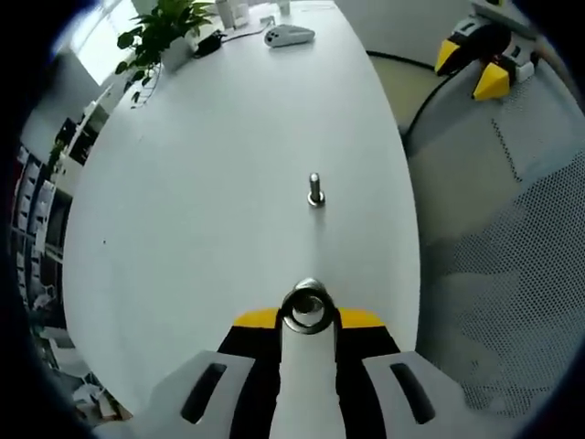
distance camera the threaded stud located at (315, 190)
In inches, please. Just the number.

7.5

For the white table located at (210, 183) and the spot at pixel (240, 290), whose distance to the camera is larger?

white table located at (210, 183)

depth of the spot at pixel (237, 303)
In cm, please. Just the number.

20.9

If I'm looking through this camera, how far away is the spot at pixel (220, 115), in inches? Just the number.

11.7

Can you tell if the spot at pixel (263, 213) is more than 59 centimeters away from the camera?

no

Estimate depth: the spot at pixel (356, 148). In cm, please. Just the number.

24.9

